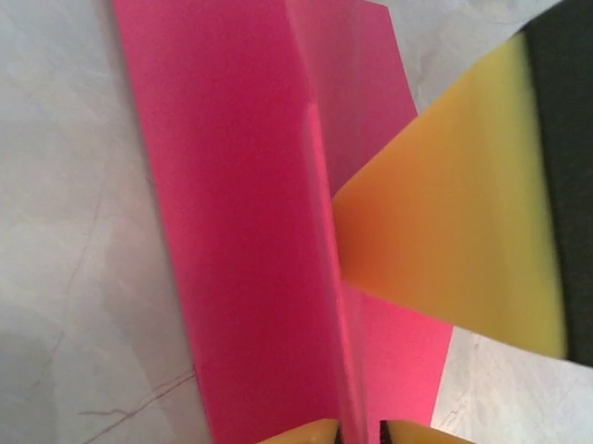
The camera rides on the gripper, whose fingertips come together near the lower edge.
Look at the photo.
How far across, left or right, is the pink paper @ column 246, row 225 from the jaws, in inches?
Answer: Something like 1.0 inches left.
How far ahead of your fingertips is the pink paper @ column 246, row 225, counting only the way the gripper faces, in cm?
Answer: Close to 2.2 centimetres.
